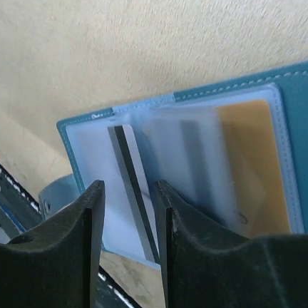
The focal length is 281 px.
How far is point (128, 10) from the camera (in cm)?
13.2
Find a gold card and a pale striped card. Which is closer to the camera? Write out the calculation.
Gold card: pixel (252, 166), depth ≈ 11.1 cm
Pale striped card: pixel (95, 152), depth ≈ 17.3 cm
Depths: 11.1 < 17.3
Closer: gold card
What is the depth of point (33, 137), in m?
0.245
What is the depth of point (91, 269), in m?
0.093
